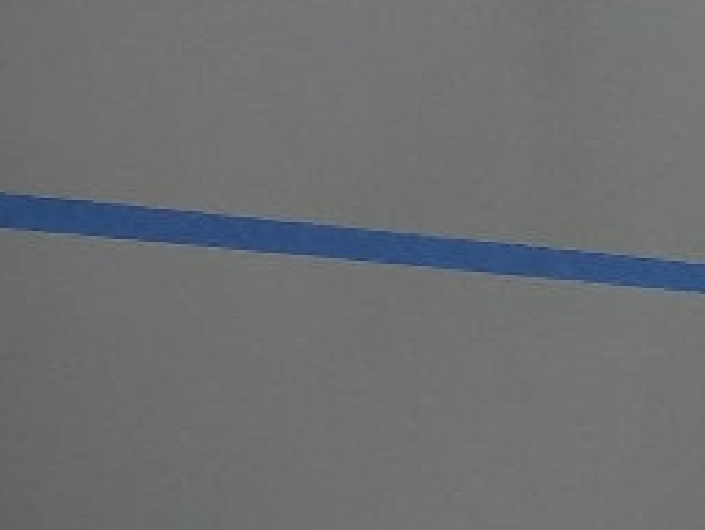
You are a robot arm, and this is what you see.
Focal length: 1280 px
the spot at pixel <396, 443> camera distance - 16 inches
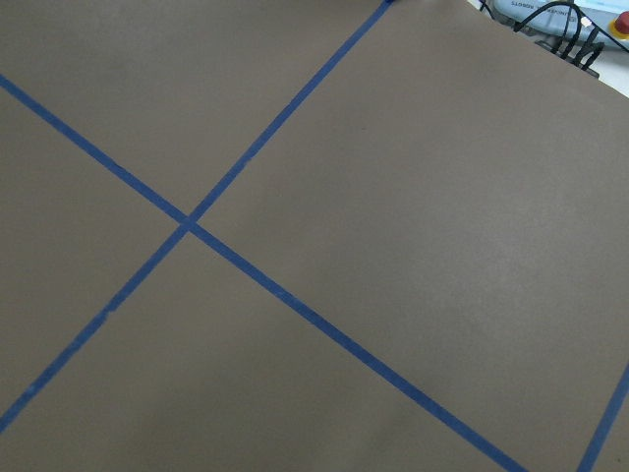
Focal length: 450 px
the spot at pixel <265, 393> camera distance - 15 inches
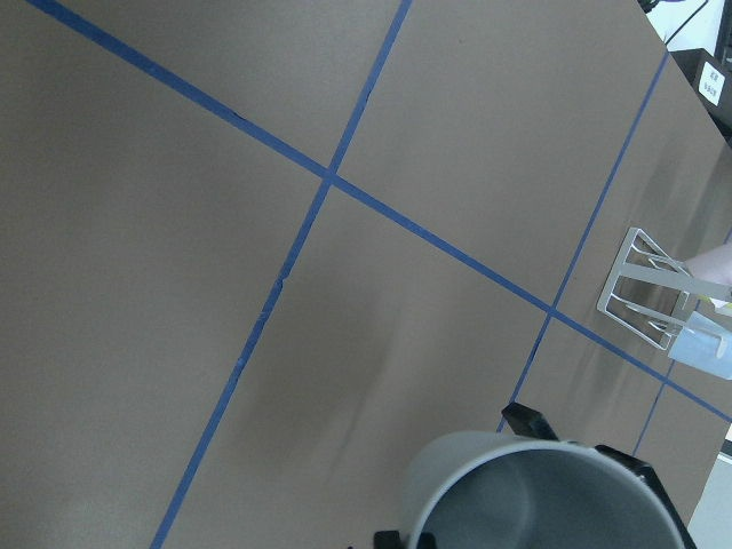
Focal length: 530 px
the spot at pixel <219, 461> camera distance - 19 inches
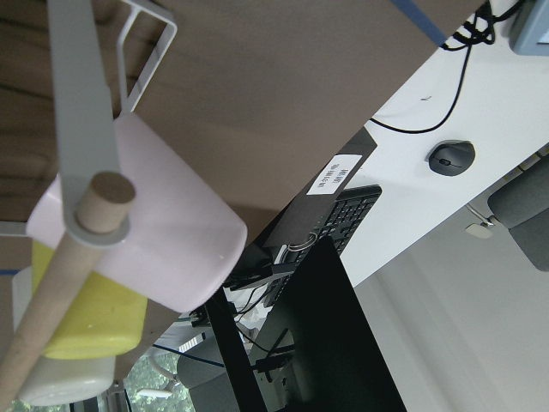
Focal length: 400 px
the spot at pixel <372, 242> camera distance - 37 inches
